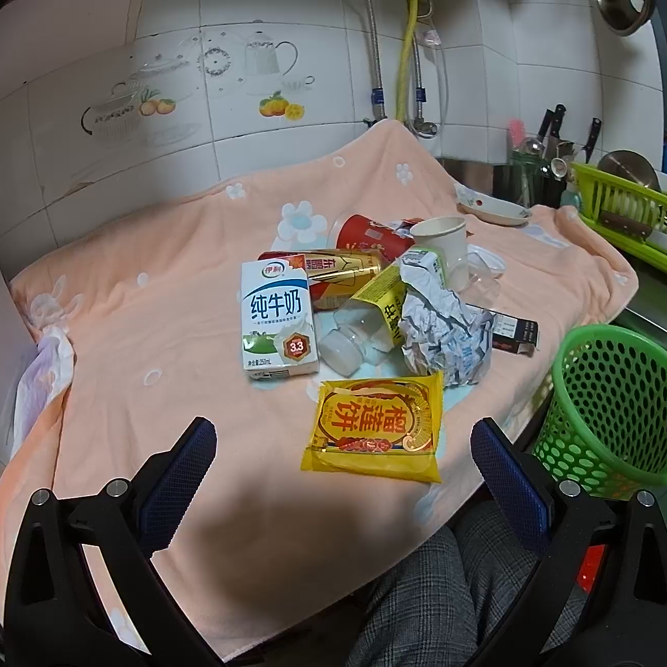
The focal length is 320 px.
Give the depth of the yellow snack packet relative to the camera. 20.4 centimetres
the white milk carton, width 6.3 centimetres
What's the distance from my viewpoint to the peach cloth? 16.5 centimetres
Report the depth value at the white milk carton. 27.8 centimetres
